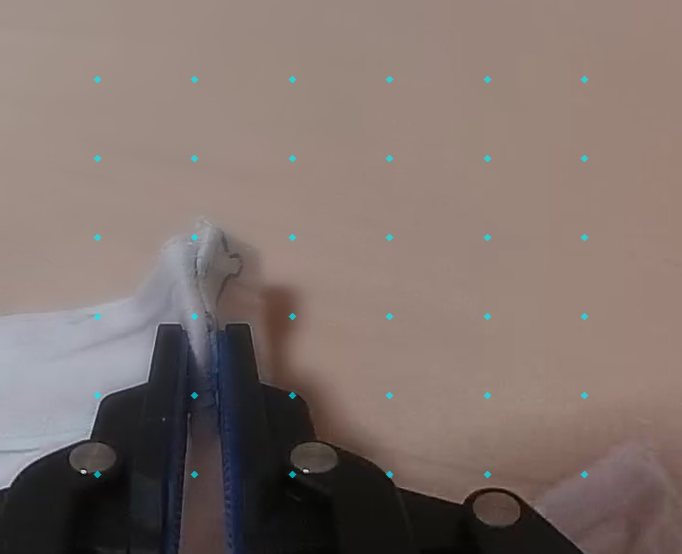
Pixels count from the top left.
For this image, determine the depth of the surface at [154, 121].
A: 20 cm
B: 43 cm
A
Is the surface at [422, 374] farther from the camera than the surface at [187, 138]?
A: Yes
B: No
B
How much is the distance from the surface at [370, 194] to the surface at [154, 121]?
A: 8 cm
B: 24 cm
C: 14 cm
A
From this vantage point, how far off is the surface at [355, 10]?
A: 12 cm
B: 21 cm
B
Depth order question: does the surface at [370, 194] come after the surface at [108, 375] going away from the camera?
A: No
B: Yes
B
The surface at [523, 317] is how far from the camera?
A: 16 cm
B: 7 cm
A
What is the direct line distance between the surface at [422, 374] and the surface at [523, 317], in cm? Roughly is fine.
3 cm
